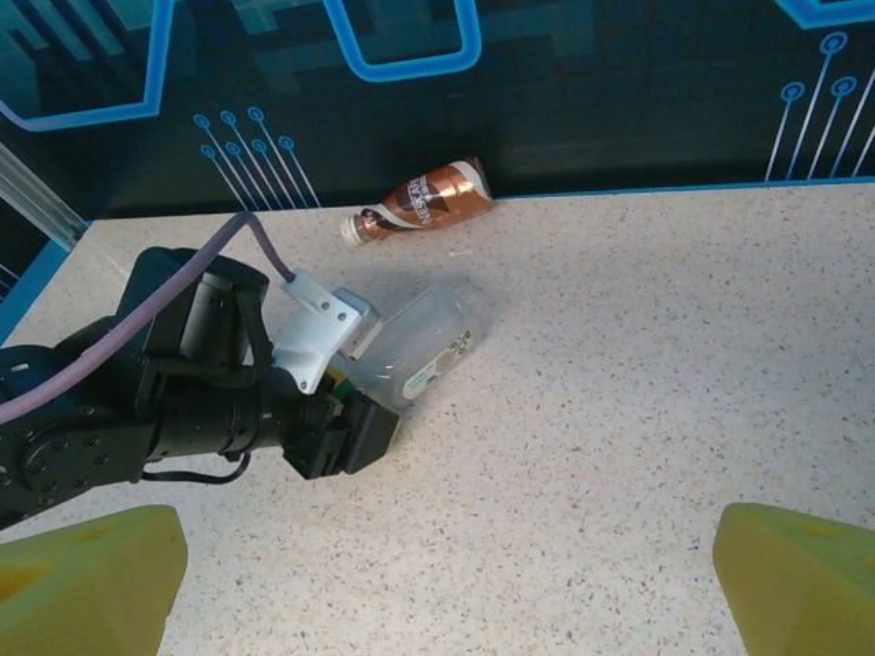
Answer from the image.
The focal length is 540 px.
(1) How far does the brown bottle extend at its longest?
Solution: Around 0.165m, longest side.
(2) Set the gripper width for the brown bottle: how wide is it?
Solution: About 0.050m across.
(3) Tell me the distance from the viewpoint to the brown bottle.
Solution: Its depth is about 0.540m.
